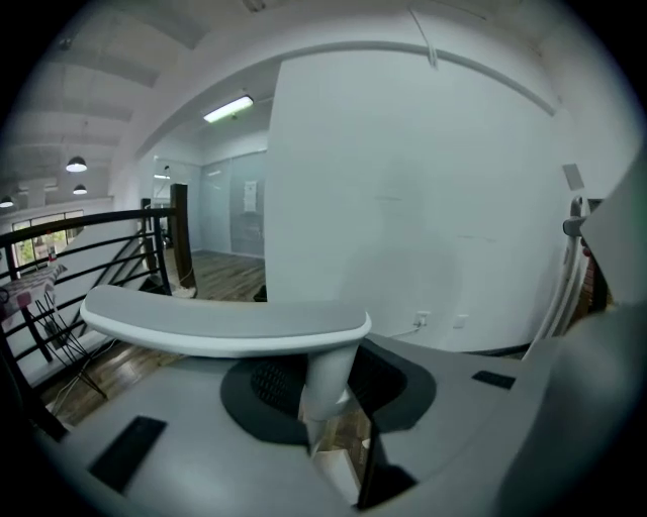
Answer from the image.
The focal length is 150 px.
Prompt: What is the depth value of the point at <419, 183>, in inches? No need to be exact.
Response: 25

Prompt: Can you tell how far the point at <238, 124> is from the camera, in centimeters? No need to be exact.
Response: 244

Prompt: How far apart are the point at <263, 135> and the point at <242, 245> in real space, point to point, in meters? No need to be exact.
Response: 2.38

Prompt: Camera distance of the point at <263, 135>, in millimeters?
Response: 2455

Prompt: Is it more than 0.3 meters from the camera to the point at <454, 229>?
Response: yep

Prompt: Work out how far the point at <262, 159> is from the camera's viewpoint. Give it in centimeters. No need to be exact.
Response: 261

